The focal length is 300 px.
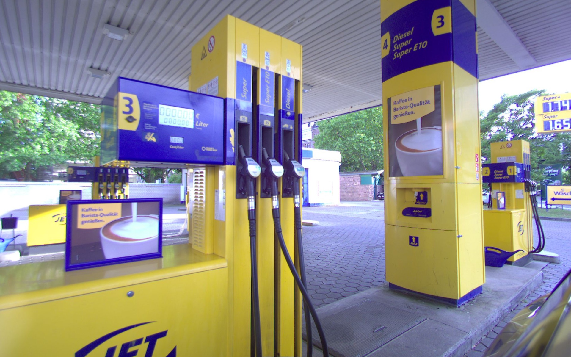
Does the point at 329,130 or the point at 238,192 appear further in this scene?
the point at 329,130

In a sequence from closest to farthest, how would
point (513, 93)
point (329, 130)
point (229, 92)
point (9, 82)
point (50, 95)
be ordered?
point (229, 92)
point (9, 82)
point (50, 95)
point (513, 93)
point (329, 130)

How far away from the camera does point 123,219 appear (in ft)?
25.6

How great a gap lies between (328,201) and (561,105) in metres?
15.4

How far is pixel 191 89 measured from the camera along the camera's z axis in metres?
1.31

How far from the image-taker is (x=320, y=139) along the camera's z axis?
41403 mm

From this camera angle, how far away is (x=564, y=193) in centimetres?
1821

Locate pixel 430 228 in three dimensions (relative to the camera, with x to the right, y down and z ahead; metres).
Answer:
(5.59, 1.93, 11.06)

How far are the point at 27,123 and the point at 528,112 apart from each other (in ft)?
146

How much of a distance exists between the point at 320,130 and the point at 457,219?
30875 mm

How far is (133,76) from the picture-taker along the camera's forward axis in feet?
4.39

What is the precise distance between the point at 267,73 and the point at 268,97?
11.4 inches

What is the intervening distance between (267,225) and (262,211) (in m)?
0.72

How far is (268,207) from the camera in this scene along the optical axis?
10.5 meters

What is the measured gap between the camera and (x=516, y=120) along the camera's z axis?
890 inches

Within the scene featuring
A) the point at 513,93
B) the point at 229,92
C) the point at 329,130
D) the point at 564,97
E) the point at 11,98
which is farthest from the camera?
the point at 329,130

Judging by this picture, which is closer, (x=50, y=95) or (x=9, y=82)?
(x=9, y=82)

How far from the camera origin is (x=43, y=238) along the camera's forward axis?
6.43 meters

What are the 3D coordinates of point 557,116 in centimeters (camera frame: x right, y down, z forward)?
(1520, -308, 1625)

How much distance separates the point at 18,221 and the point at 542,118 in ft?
76.1

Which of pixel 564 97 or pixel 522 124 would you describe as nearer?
pixel 564 97

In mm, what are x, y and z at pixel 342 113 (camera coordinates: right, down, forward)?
(2680, -2609, 12993)

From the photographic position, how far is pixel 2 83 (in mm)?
9587
